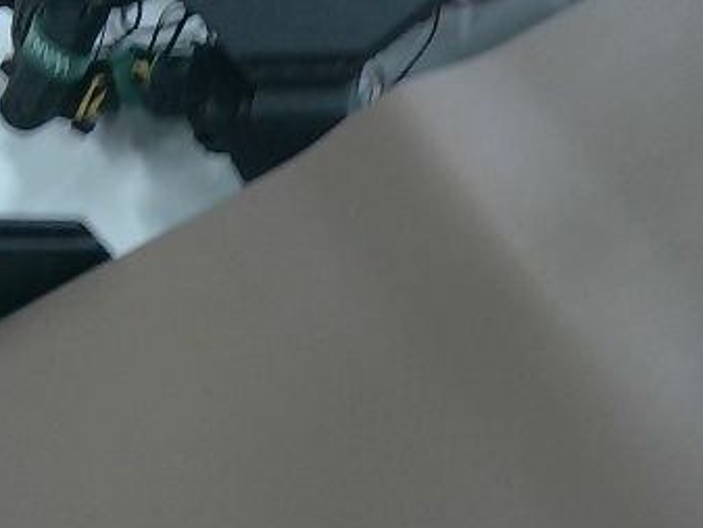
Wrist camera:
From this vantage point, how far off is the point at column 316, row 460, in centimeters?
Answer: 40
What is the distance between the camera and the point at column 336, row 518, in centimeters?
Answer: 38
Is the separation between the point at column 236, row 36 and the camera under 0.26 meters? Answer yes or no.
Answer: No
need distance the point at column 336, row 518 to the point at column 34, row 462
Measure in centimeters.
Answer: 14
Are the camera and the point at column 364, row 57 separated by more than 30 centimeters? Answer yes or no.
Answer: Yes
